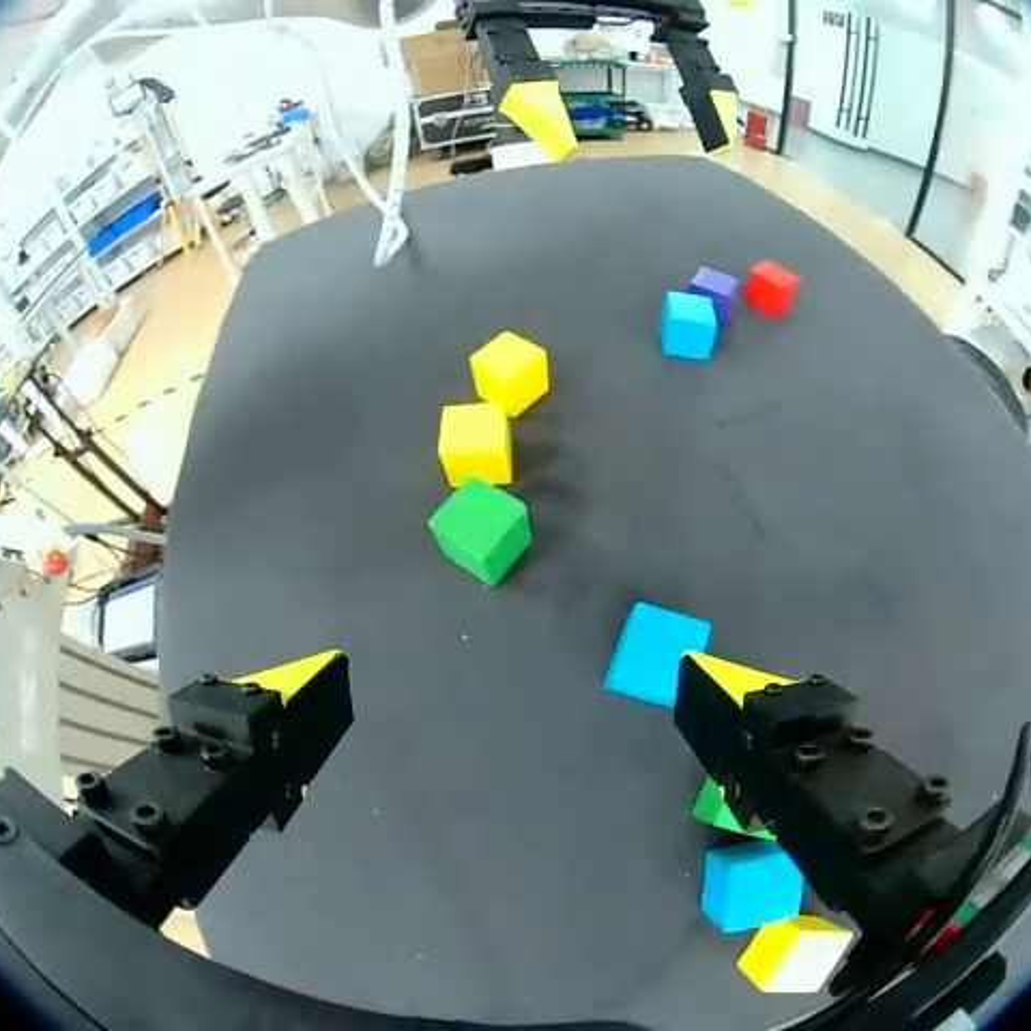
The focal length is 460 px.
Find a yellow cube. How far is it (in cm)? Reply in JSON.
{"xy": [507, 364], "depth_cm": 23.0}
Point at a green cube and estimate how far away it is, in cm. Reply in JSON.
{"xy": [480, 527], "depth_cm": 18.0}
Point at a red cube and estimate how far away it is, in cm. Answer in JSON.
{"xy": [770, 291], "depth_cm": 27.4}
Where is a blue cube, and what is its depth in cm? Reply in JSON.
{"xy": [656, 634], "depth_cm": 15.1}
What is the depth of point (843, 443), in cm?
22.4
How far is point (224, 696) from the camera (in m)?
0.062
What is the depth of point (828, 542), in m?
0.193
